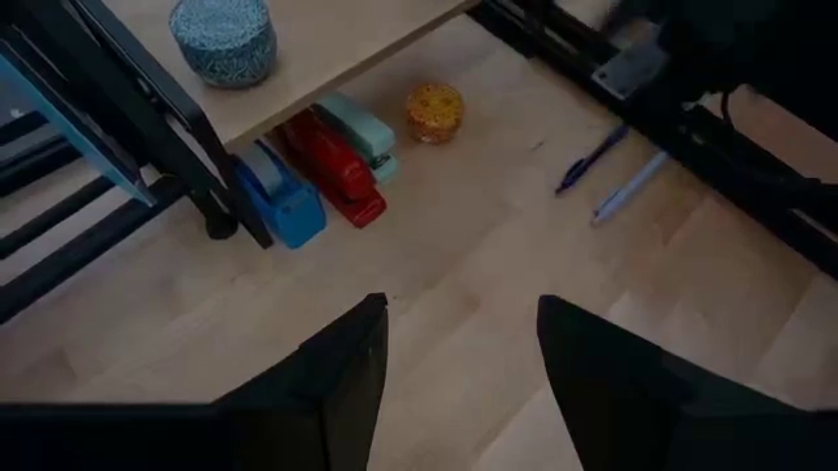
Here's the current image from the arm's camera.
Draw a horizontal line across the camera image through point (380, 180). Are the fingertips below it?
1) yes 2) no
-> 1)
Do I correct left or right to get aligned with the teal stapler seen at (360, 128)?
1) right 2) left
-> 2)
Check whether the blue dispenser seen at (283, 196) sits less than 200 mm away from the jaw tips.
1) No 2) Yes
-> 1)
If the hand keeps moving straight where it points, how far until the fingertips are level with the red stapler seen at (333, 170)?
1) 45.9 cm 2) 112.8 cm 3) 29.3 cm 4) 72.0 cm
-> 3)
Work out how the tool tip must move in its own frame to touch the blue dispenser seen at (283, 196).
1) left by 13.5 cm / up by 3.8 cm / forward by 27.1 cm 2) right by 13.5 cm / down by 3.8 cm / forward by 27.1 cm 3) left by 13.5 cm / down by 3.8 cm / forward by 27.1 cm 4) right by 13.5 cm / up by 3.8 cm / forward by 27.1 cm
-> 3)
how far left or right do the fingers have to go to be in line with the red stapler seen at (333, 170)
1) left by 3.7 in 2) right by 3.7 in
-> 1)
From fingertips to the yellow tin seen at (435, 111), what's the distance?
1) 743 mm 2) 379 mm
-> 2)
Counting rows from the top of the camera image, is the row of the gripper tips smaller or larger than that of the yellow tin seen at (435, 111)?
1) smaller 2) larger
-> 2)
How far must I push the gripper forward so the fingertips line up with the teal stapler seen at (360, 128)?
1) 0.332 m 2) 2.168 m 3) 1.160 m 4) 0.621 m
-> 1)
